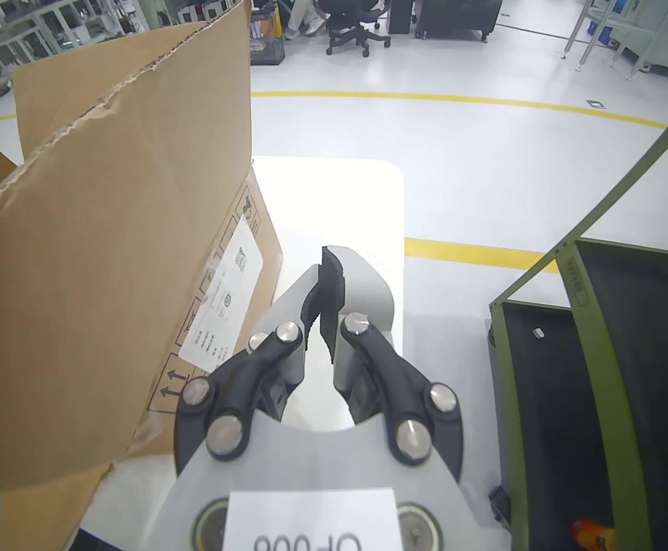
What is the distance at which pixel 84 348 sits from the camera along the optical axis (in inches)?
3.13

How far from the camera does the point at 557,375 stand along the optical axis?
2.276ft

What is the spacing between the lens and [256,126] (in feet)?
5.764

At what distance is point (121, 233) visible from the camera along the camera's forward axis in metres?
0.086

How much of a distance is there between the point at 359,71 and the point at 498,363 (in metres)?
2.493

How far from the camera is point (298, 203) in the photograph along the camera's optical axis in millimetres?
426

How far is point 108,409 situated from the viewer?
99mm

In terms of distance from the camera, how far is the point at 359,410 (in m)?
0.086

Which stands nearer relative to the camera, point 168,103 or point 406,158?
point 168,103

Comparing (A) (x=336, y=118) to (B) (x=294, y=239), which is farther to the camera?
(A) (x=336, y=118)

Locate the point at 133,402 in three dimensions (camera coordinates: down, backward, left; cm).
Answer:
(6.4, -11.9, 9.0)

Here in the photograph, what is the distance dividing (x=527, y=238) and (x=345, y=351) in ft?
4.512

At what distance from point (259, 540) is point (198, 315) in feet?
0.509

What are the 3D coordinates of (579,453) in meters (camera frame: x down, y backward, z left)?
(0.486, -0.586, -0.691)

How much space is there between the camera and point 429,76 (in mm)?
2011

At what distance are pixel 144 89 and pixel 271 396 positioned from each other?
107 mm

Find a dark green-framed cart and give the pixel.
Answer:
(583,374)

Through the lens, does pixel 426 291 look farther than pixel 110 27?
No
